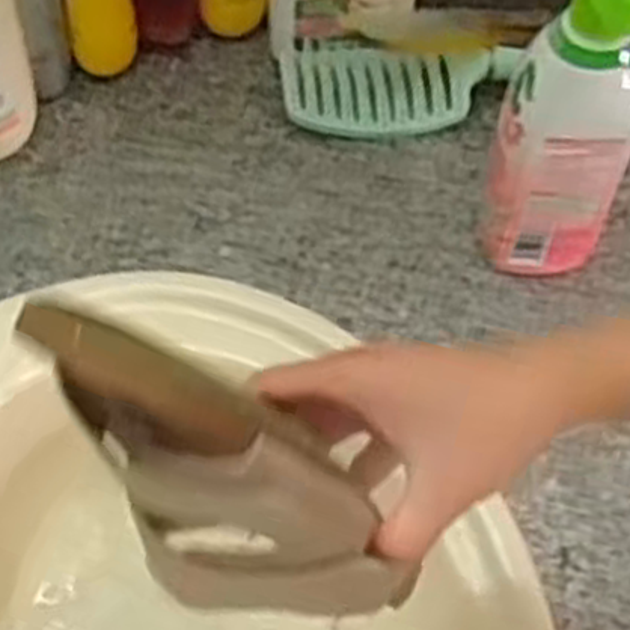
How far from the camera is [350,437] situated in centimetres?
51.0

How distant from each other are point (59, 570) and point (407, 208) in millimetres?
321

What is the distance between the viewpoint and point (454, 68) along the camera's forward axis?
786 mm

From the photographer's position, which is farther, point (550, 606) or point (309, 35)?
point (309, 35)

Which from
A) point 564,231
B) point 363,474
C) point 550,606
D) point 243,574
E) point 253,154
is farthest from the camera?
point 253,154

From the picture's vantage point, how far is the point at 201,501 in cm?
39.5

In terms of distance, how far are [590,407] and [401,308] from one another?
0.891ft

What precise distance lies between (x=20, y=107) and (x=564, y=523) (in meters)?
0.421

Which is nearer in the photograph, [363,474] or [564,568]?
[363,474]

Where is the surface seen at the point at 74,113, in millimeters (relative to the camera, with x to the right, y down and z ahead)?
(-167, -139, 796)

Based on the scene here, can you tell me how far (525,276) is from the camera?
28.63 inches

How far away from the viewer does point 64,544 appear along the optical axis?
710 mm

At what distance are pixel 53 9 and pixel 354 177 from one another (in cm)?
22.4

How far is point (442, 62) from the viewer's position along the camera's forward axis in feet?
2.555

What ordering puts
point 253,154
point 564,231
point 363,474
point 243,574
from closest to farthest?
point 243,574, point 363,474, point 564,231, point 253,154

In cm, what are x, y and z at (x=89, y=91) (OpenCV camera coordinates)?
(-15.8, -15.6, 80.6)

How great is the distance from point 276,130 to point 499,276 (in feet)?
0.596

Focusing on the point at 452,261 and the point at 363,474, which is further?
the point at 452,261

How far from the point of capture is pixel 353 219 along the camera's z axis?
750 millimetres

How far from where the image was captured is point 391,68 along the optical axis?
2.571 ft

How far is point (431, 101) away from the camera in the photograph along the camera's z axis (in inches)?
30.90

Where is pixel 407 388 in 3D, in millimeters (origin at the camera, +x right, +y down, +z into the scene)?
(36, 29, 459)

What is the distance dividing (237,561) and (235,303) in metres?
0.290
